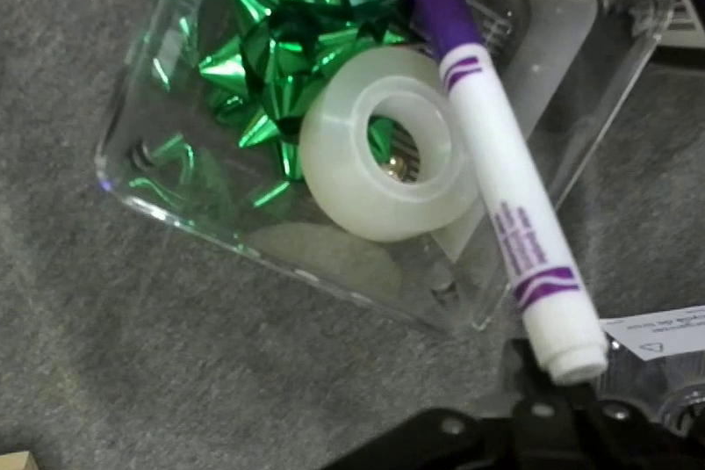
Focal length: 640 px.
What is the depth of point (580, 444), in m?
0.121
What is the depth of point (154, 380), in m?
0.246
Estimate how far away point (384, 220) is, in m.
0.190
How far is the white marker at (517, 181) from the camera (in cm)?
15.5
